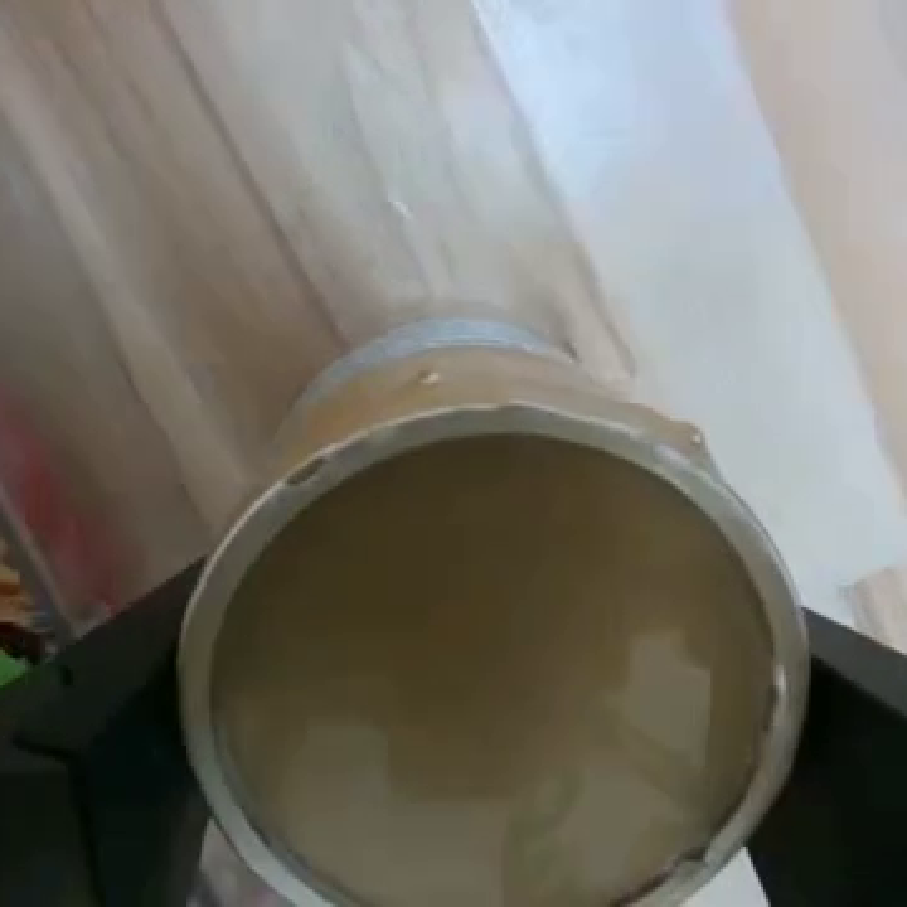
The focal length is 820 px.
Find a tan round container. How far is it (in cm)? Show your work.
Position in the image: (492, 641)
Opposite edges: (185, 613), (802, 613)
Apparent size = 802 − 185 = 617 px
True size ≈ 5.6 cm
Depth = focal length × true size / apparent size = 820 × 5.6 / 617 = 7.4 cm
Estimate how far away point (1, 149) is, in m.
0.165
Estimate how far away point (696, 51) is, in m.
0.159
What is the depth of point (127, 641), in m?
0.079
